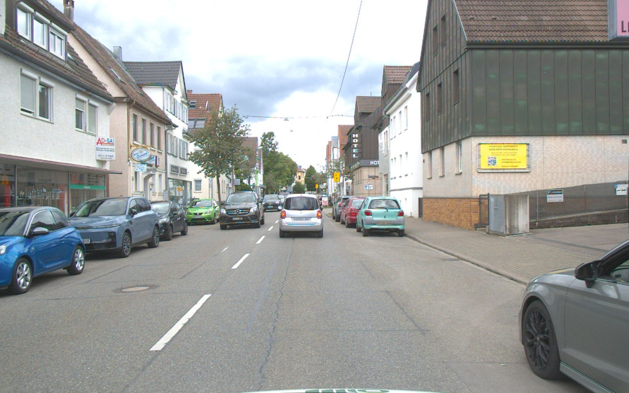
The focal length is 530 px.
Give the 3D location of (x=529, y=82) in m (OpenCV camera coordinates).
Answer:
(8.13, -4.09, 20.49)

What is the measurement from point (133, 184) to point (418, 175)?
16.2 metres

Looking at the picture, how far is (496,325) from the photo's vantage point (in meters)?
6.48

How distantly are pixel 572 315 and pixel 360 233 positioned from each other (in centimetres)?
1785

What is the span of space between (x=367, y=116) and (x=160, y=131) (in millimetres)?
28906

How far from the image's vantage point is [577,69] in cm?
2055

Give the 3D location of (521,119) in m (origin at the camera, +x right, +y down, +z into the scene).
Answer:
(7.81, -2.74, 20.46)

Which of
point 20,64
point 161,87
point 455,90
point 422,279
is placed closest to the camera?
point 422,279

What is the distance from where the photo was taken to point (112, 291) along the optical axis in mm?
9491

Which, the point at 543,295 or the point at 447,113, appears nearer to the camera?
the point at 543,295

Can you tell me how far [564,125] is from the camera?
20452 millimetres

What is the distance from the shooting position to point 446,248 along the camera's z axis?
15824mm

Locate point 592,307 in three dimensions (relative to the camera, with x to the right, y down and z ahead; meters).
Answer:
(1.97, 0.78, 3.83)

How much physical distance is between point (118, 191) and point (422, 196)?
17.1 m

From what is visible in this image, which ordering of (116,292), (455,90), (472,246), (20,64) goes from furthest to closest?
(455,90) > (20,64) > (472,246) > (116,292)

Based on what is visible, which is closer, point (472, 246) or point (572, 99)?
point (472, 246)

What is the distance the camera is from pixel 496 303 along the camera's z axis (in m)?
7.91

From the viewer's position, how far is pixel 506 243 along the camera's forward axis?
51.9 feet

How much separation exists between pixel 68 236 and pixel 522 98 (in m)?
16.7

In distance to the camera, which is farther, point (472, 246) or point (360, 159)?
point (360, 159)

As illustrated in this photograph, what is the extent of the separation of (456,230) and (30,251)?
1592cm

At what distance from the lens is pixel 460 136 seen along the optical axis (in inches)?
857

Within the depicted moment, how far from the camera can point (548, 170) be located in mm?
20548
